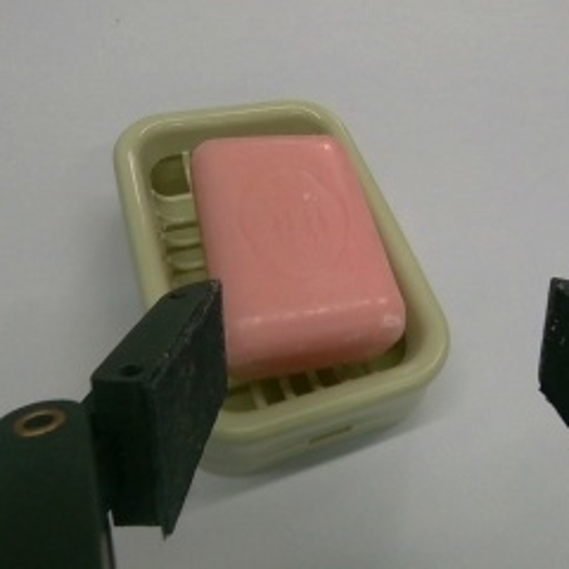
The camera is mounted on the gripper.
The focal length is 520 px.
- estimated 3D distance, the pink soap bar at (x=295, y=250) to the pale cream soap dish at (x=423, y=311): 1.7 inches
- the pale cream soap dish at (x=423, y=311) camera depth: 6.2 inches
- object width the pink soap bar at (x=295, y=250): 2.0 inches
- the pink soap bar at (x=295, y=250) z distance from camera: 5.8 inches
